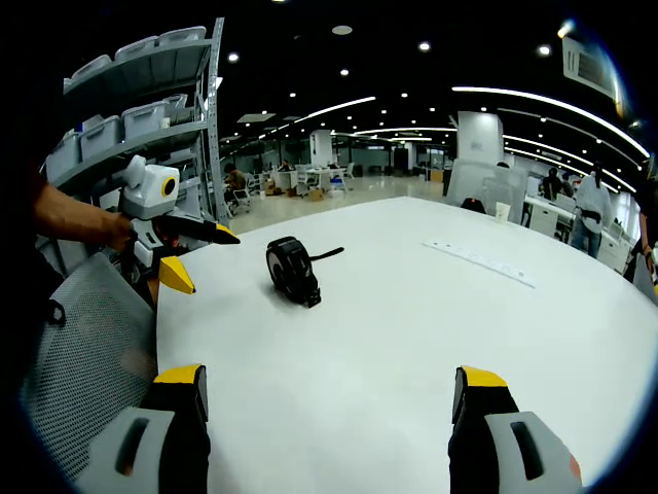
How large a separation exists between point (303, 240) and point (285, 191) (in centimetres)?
497.5

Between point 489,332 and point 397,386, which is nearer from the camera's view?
point 397,386

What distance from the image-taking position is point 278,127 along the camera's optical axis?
5.052 meters

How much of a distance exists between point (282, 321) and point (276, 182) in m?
5.518

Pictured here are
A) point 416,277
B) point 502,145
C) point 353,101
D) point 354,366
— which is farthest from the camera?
point 353,101

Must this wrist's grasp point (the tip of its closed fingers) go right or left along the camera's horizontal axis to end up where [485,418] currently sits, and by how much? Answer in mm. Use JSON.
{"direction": "right", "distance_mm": 56}

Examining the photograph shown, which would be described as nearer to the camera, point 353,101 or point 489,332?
point 489,332

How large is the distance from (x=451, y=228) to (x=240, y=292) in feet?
1.995

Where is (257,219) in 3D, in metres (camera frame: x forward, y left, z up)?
(3.651, 1.324, 0.762)

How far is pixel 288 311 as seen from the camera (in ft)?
0.991

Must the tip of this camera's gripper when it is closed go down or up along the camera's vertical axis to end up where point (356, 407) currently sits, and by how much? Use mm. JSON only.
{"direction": "down", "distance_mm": 71}

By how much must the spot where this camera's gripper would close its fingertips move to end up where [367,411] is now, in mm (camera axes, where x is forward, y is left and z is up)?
(38, -28, -73)

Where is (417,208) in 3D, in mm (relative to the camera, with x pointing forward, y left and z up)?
(837, -356, 226)

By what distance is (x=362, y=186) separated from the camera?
472.6 cm

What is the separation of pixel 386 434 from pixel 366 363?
0.280ft

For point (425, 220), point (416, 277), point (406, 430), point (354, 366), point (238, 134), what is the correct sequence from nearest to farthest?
point (406, 430)
point (354, 366)
point (416, 277)
point (425, 220)
point (238, 134)

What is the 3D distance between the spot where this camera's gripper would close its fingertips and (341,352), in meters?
0.114

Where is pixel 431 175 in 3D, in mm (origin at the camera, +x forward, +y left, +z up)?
(4927, -2580, 2273)

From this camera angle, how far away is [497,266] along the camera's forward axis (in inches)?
15.04

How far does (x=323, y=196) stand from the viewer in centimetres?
465.4

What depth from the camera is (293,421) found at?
0.156 meters

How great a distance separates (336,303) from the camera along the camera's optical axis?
31.4cm

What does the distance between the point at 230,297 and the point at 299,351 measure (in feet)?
0.572

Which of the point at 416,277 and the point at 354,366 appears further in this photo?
the point at 416,277

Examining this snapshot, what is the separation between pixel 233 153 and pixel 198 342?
6348 mm

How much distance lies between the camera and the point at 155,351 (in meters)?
0.233

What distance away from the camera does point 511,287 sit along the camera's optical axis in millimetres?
309
